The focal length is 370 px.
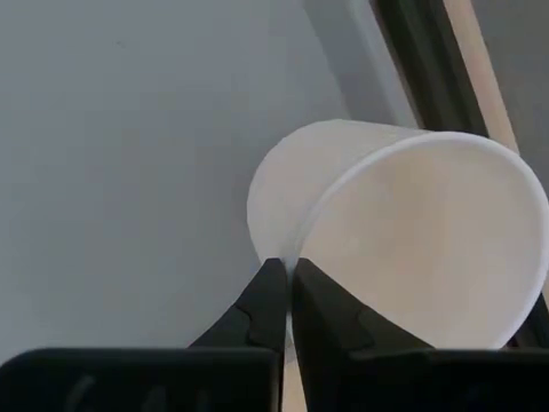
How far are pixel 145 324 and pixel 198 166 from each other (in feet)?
0.303

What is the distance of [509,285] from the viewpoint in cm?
13.6

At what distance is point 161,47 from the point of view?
182 mm

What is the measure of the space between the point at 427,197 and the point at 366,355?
0.365 ft

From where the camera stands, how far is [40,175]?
0.599 feet

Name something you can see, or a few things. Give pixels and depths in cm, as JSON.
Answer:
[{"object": "white ceramic mug", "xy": [410, 234], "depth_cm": 16.1}]

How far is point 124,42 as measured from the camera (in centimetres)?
17.9

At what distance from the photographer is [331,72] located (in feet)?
0.642

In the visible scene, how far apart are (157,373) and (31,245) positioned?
0.193 m

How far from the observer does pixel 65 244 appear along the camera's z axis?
0.189 metres

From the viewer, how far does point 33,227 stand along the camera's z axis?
0.186m

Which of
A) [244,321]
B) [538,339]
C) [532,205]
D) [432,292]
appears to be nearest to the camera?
[244,321]

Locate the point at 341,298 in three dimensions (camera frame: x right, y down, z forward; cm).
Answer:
(1.4, 1.9, 7.9)

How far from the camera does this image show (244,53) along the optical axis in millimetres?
189

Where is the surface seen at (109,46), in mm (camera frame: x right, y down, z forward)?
(-82, -79, 178)

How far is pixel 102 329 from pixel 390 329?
182mm

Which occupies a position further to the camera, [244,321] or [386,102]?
[386,102]

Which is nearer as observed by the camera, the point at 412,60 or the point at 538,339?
the point at 412,60
